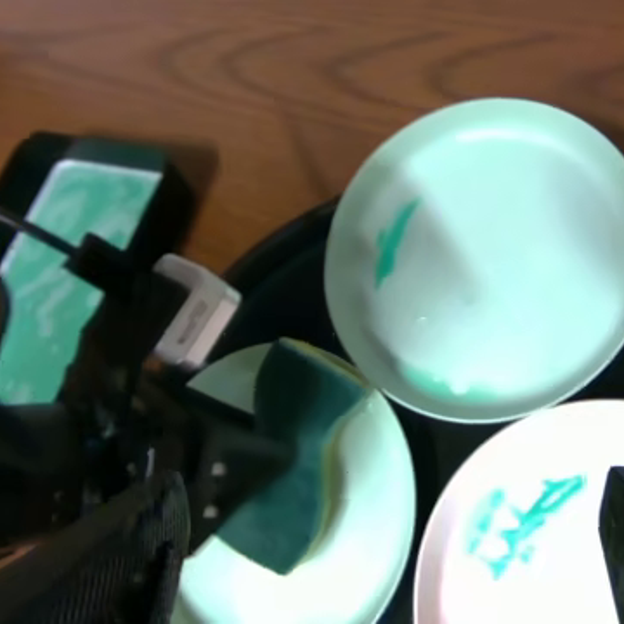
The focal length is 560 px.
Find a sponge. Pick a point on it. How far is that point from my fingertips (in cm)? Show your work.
Where the fingertips would meet: at (383, 516), depth ≈ 9.5 cm
Sponge: at (311, 392), depth ≈ 31.4 cm
Forward = object depth - fingertip depth = 31.4 - 9.5 = 21.9 cm
Right of the fingertips ≈ -4.1 cm
Down from the fingertips ≈ 1.1 cm
Total distance = √(forward² + right² + down²) = √(21.9² + (-4.1)² + 1.1²) = 22.3 cm
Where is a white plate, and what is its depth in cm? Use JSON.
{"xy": [588, 435], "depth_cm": 27.3}
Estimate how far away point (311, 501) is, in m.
0.299
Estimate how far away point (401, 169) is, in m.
0.343
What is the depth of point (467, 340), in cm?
32.2
